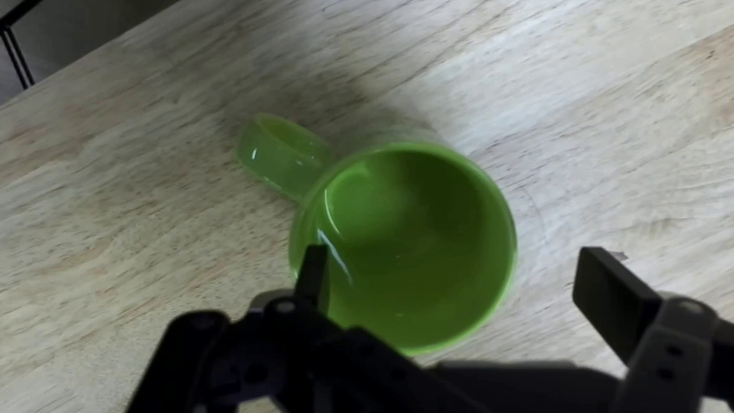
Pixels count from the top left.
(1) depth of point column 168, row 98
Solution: 24.6 centimetres
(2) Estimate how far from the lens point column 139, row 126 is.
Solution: 25.0 centimetres
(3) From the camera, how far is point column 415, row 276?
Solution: 24.0 centimetres
